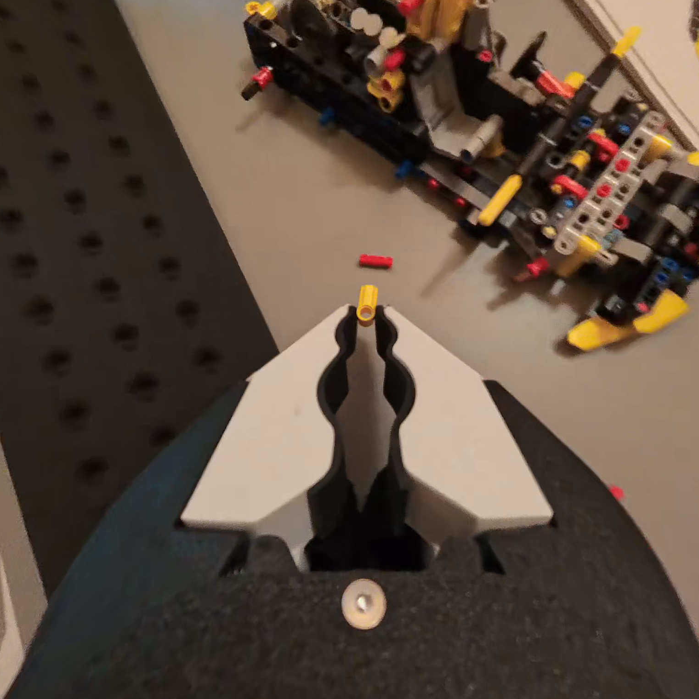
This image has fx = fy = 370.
distance camera point (294, 368)
Answer:
about 101 millimeters
How far does the camera sit from point (7, 20)?
Answer:
about 180 millimeters
Checking: how far is point (689, 215) from point (248, 410)?
Answer:
about 193 millimeters
